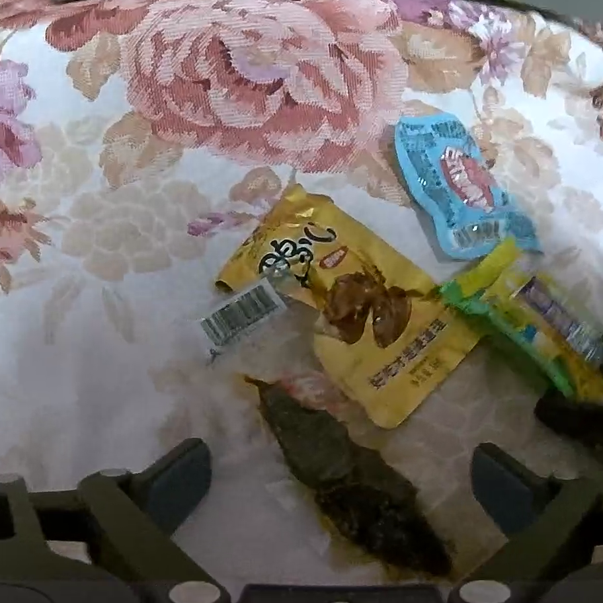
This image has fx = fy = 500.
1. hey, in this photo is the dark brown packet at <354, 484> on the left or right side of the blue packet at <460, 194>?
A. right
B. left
B
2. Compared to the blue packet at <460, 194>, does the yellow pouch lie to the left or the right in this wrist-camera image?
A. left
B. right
A
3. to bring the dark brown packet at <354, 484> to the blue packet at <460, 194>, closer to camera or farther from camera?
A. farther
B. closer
A
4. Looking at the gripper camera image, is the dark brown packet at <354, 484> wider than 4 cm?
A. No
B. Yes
A
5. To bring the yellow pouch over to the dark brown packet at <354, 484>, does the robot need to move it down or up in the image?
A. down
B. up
A
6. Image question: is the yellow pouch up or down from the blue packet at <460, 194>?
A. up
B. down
B
